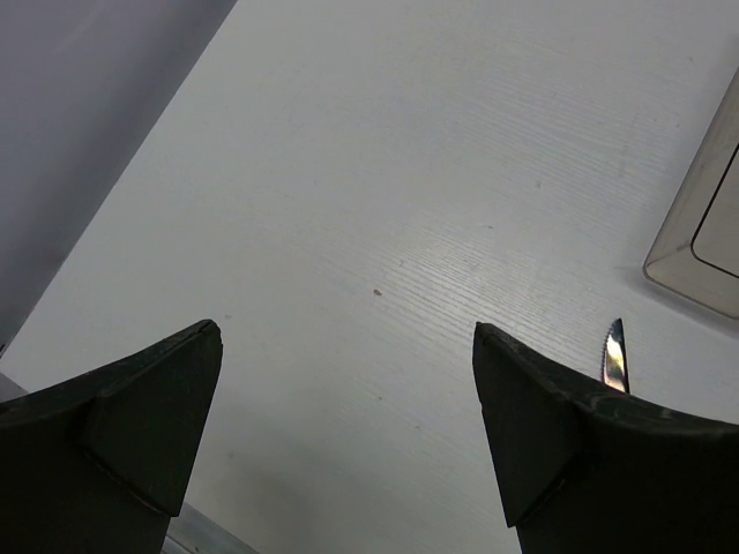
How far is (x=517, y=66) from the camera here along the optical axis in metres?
0.380

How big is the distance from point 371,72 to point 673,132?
250 millimetres

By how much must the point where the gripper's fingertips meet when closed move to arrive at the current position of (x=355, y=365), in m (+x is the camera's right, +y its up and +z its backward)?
(0.001, -0.047, -0.195)

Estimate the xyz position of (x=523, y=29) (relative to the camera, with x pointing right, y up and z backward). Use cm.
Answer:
(14.0, 21.7, -38.6)

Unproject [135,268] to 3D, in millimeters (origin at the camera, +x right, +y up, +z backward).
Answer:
(-191, 11, -382)

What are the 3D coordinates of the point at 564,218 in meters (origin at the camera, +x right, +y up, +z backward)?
(0.157, 0.049, -0.349)

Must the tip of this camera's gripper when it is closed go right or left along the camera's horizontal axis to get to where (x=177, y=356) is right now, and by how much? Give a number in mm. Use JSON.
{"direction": "left", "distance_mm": 41}

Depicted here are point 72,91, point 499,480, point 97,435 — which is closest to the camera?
point 97,435

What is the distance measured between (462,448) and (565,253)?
0.541 ft

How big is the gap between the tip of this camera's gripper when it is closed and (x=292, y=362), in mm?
211

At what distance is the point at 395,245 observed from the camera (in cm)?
36.0

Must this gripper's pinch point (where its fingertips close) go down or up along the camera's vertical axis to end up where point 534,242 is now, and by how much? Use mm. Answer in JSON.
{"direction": "up", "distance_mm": 46}

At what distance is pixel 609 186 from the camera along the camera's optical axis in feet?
1.151

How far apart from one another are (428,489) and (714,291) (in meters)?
0.238

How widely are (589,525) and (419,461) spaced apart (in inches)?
10.46

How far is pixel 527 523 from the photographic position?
0.099 meters

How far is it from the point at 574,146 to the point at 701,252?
0.120 meters

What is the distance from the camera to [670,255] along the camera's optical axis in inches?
12.61

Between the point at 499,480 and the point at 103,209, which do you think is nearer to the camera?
the point at 499,480

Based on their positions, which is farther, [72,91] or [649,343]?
[72,91]

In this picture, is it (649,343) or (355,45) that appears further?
(355,45)

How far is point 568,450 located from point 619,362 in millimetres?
286

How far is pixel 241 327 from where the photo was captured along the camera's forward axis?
0.361 meters

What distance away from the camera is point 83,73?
37.2cm

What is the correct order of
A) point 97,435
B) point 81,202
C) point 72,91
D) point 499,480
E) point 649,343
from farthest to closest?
point 81,202 > point 72,91 > point 649,343 > point 499,480 > point 97,435

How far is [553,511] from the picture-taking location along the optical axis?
3.39 inches

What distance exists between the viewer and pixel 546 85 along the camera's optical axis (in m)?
0.373
